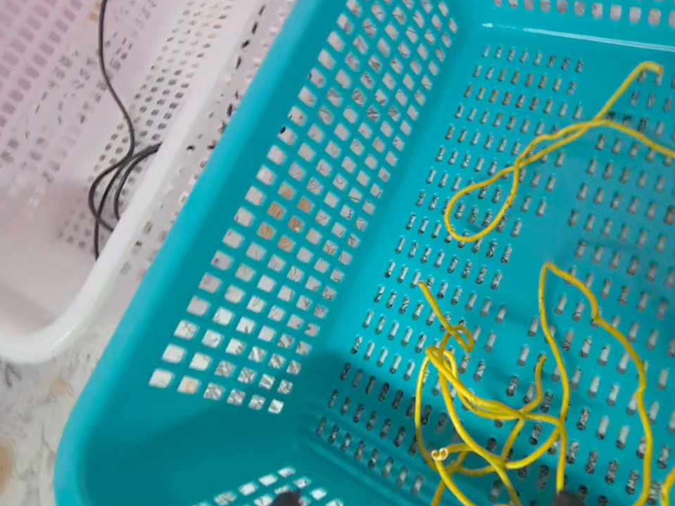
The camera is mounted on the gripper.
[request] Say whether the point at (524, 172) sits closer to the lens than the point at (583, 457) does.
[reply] No.
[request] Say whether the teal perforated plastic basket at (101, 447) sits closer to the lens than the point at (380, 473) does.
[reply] Yes.
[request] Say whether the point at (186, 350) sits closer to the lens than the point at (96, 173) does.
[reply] Yes.
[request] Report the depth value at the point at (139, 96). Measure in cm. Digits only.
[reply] 44.7
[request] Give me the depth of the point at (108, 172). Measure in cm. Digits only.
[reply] 42.4
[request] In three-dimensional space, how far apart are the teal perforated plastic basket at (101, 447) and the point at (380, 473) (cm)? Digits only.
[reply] 12.4
